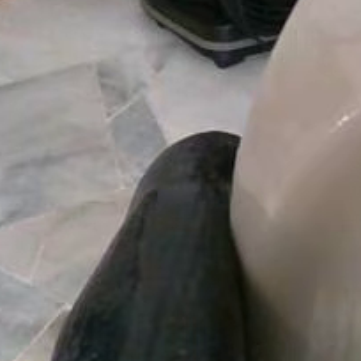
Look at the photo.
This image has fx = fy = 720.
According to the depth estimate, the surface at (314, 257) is 2.4 inches from the camera.
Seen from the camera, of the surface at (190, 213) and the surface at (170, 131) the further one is the surface at (170, 131).
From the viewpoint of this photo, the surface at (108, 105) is 47.3 inches away.
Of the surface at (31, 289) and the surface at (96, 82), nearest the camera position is the surface at (31, 289).
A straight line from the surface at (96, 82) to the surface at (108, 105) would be 2.5 inches long.
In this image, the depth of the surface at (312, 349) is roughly 2.7 inches.
